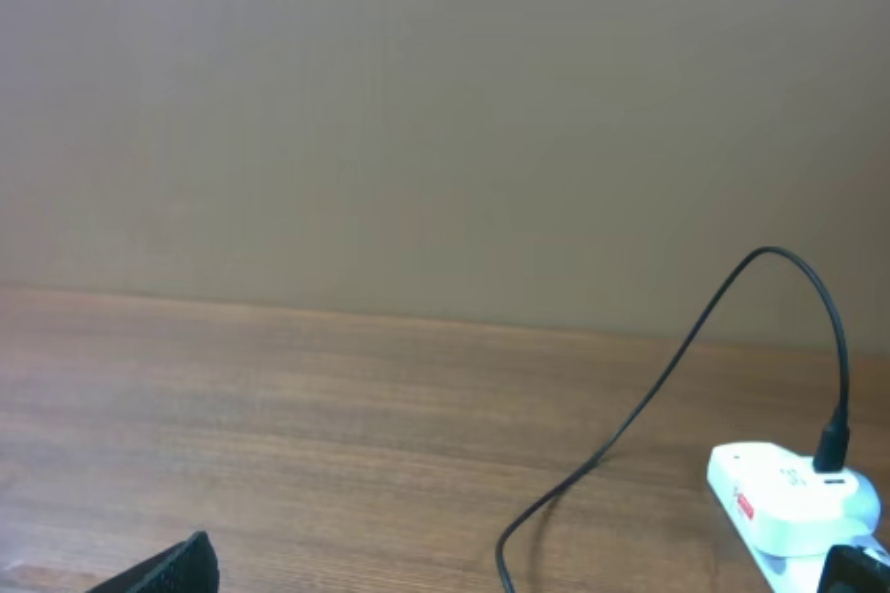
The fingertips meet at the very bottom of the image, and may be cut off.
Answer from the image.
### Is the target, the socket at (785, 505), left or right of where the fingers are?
Right, that's it.

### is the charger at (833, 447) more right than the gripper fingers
Yes.

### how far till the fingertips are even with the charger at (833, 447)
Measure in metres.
0.204 metres ahead.

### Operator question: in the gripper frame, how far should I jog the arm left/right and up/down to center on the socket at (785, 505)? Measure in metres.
It's 0.132 metres right and 0.130 metres down in the gripper's frame.

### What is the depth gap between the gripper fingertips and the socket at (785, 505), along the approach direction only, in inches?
7.0 inches along the approach axis.

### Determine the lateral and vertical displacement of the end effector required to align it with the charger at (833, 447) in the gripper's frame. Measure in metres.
Move 0.164 metres right and 0.113 metres down.

